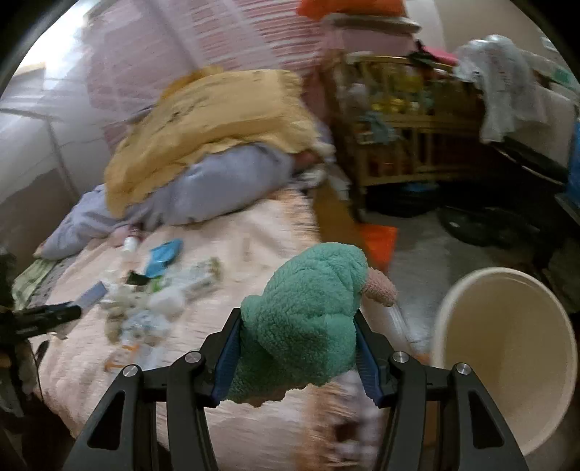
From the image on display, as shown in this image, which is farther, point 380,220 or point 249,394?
point 380,220

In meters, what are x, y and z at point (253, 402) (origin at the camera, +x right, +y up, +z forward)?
(-0.023, -0.087, 0.111)

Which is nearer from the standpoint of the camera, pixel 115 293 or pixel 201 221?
pixel 115 293

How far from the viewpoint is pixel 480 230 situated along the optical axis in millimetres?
818

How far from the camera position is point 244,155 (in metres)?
0.425

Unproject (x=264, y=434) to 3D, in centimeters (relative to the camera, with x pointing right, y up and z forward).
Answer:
(-2.5, -16.5, 15.8)

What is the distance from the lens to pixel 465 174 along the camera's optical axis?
0.902 m

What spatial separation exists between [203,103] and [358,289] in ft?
1.860

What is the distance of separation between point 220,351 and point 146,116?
0.792 metres

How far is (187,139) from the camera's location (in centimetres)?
42.3

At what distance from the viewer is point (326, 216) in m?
0.410

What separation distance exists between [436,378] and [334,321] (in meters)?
0.050

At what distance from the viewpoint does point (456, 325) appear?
0.776 feet

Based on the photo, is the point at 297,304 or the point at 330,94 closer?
the point at 297,304

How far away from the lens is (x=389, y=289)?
0.122 meters

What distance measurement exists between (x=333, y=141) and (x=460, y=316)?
4.531 feet

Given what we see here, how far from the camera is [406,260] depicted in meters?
0.873

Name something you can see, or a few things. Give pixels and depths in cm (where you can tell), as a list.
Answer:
- green plush (308, 319): 9.0 cm
- pale bin (508, 362)
